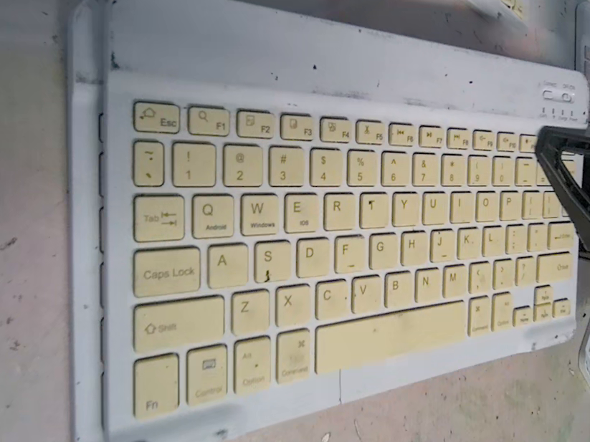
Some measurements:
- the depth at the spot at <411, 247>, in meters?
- Estimated at 0.226 meters.
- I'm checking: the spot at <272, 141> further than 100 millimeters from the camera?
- yes
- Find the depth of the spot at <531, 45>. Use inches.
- 12.5 inches, roughly.
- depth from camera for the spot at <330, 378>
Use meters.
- Estimated at 0.213 meters.
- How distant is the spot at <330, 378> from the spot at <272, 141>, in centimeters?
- 9.7 centimeters
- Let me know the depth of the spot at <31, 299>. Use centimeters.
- That's 17.0 centimeters.
